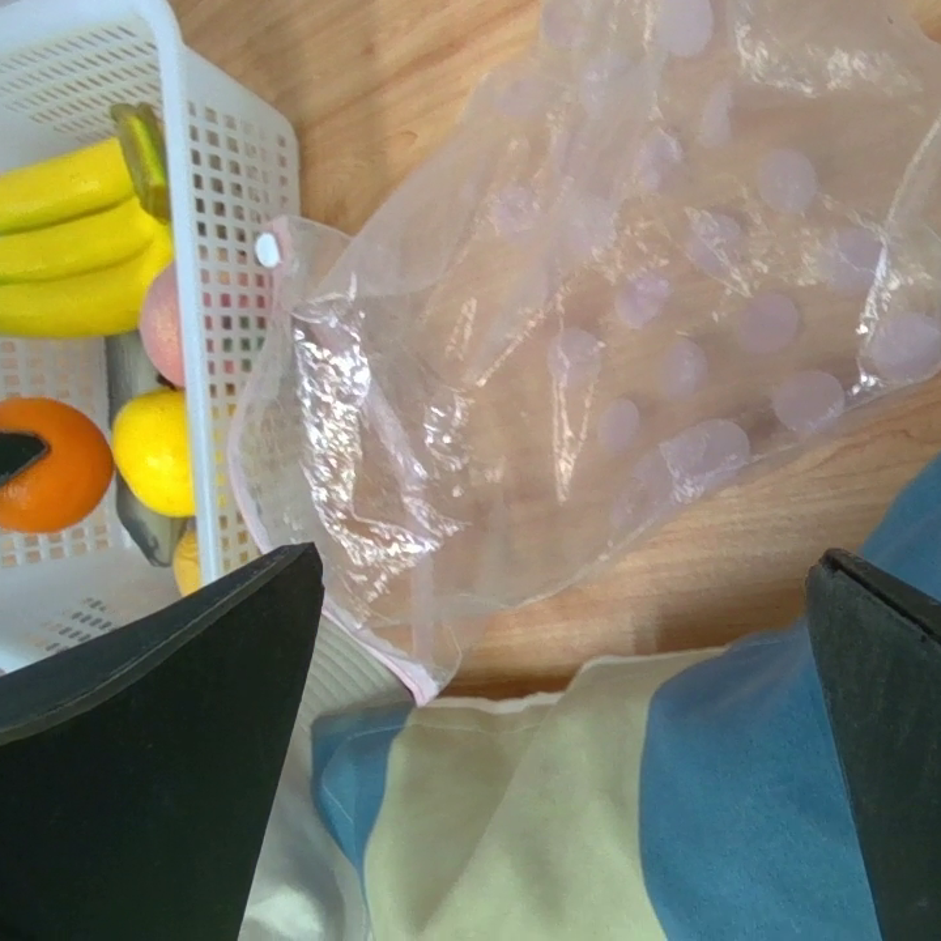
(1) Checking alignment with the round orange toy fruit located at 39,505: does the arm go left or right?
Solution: left
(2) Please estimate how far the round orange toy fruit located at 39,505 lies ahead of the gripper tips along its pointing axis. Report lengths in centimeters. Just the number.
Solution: 18.3
